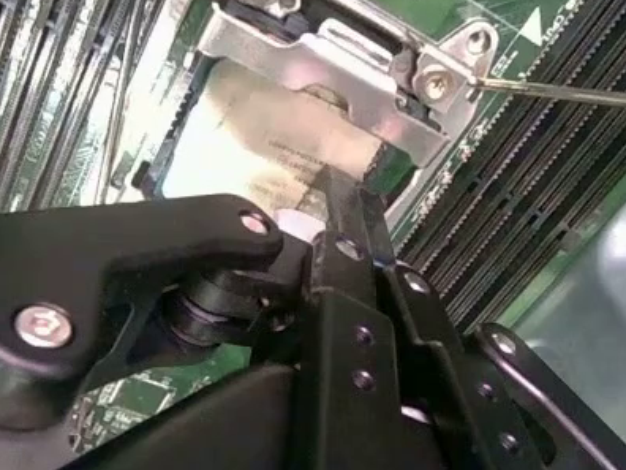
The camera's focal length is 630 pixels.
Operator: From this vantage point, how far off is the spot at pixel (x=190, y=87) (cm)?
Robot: That's 14.5 cm.
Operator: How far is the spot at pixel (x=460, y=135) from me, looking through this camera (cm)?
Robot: The camera is 15.8 cm from the spot at pixel (x=460, y=135).
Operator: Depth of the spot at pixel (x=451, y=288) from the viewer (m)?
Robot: It's 0.182 m away.
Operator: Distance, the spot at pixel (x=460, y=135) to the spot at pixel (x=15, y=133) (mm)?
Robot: 109 mm
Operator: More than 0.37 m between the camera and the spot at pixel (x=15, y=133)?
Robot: nope
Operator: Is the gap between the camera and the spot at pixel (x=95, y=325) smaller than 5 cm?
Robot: nope
